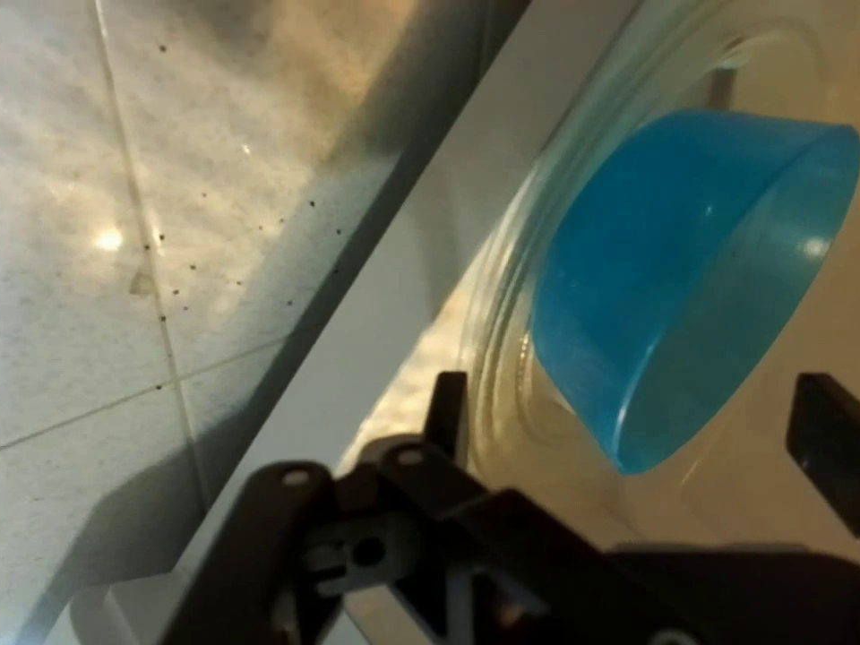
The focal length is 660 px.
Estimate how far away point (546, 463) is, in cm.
27.4
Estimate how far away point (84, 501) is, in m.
0.192
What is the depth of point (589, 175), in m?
0.179
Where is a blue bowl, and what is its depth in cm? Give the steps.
Pixel: (645, 251)
Edge pixels: (571, 407), (787, 119)
Span in pixels = √((787 − 571)² + (407 − 119)²) = 360 px
True span ≈ 9.5 cm
Depth = focal length × true span / span in pixels = 660 × 9.5 / 360 = 17.4 cm
